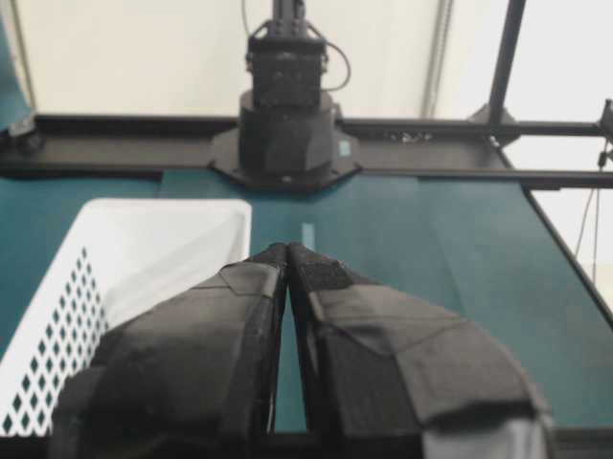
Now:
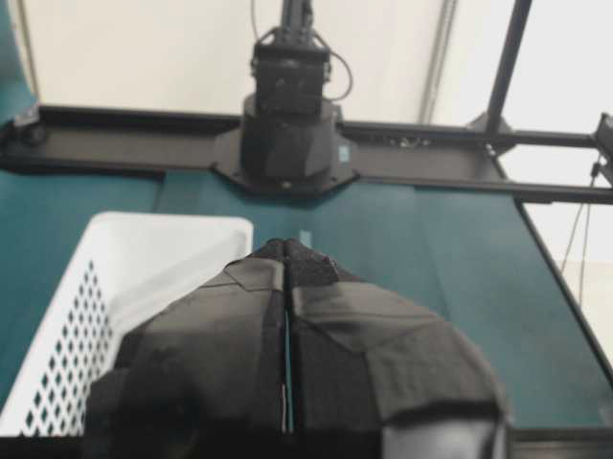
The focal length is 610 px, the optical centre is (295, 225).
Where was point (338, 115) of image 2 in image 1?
[338, 112]
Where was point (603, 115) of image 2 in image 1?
[607, 101]
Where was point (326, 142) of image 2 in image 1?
[326, 135]
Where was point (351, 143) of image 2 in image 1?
[352, 138]
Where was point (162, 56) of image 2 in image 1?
[160, 71]
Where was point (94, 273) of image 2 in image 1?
[87, 260]
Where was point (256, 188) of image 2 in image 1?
[256, 183]
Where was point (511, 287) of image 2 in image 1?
[524, 271]
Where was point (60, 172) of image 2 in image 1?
[56, 176]
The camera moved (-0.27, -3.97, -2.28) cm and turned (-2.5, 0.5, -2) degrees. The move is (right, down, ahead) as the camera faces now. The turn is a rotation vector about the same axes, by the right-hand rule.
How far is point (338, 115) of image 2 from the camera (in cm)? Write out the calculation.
Same point in image 1: (338, 112)
Lens distortion: small
Corrected for the turn = (338, 112) rotated by (2.5, -0.5, 2) degrees = (337, 86)
Disparity in y = 86 - 115 = -29 px
Pixels from centre = 86 - 225 = -139 px
Depth = (focal length × move down - pixels from centre × move ahead) / disparity = (610 × (-3.97) - (-139) × (-2.28)) / (-29) = (-2421.7 - 316.92) / (-29) = -2738.62 / (-29) = 94.4 cm
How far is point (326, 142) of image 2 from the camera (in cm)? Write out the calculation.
Same point in image 1: (326, 135)
Lens distortion: small
Corrected for the turn = (326, 135) rotated by (2.5, -0.5, 2) degrees = (324, 109)
Disparity in y = 109 - 142 = -33 px
Pixels from centre = 109 - 225 = -116 px
Depth = (focal length × move down - pixels from centre × move ahead) / disparity = (610 × (-3.97) - (-116) × (-2.28)) / (-33) = (-2421.7 - 264.48) / (-33) = -2686.18 / (-33) = 81.4 cm
